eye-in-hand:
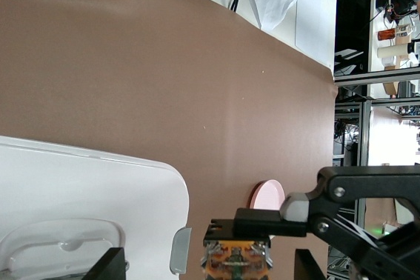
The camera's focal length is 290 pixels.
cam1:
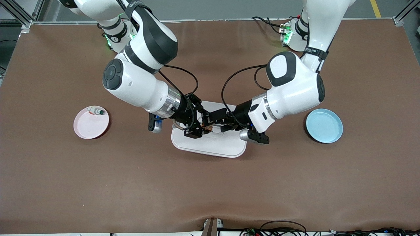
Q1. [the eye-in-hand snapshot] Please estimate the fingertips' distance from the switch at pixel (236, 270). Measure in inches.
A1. About 1.0 inches.

